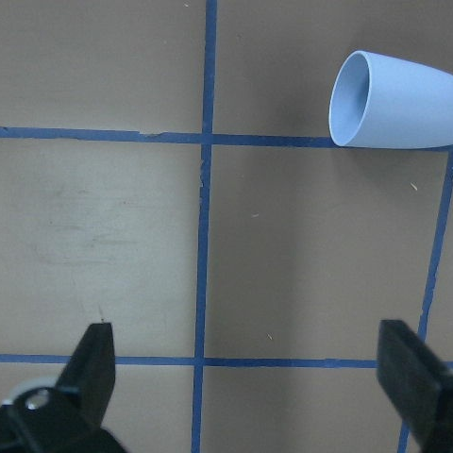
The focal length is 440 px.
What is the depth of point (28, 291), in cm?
45.1
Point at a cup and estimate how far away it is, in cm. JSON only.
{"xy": [391, 103], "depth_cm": 33.7}
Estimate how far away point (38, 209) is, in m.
0.429
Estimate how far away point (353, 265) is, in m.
0.451
